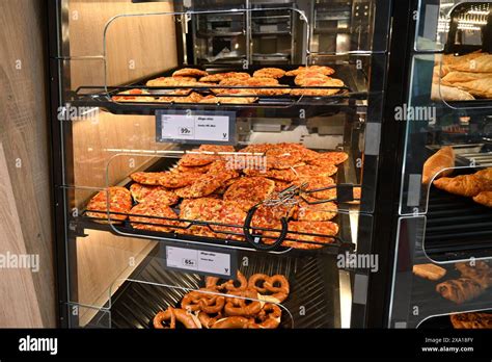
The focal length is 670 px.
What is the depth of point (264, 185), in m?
1.40
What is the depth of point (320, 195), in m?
1.33
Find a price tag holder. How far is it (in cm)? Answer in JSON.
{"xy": [195, 126], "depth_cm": 127.4}
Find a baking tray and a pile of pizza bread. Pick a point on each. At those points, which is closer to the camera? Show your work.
Baking tray: pixel (242, 110), depth ~ 124.0 cm
Pile of pizza bread: pixel (231, 196), depth ~ 140.2 cm
Comparison: 124.0 < 140.2
Answer: baking tray
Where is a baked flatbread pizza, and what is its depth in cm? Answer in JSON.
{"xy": [319, 87], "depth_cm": 119.9}
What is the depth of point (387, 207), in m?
1.20
